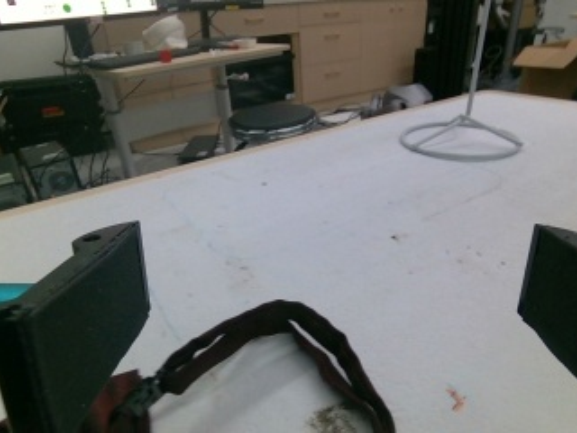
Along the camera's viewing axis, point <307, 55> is 2.8 metres out.
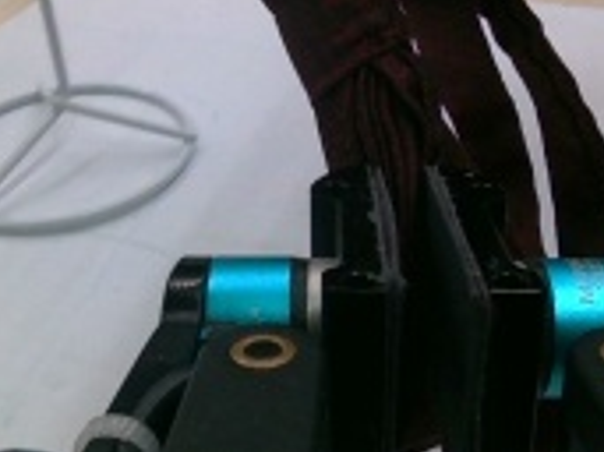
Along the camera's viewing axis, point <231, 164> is 0.4 metres out.
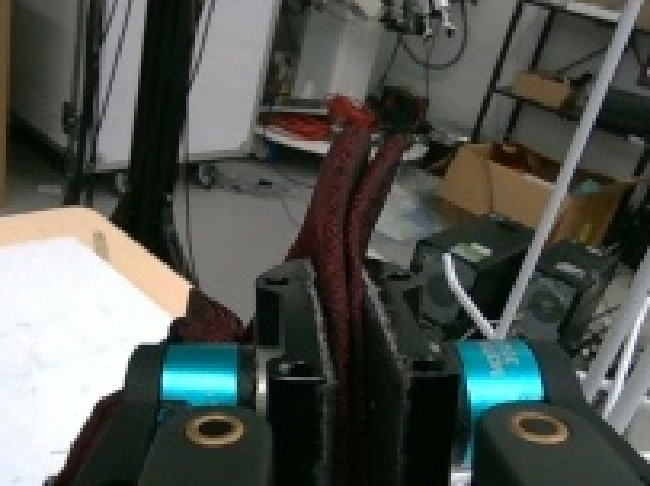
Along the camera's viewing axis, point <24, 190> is 2.1 metres out.
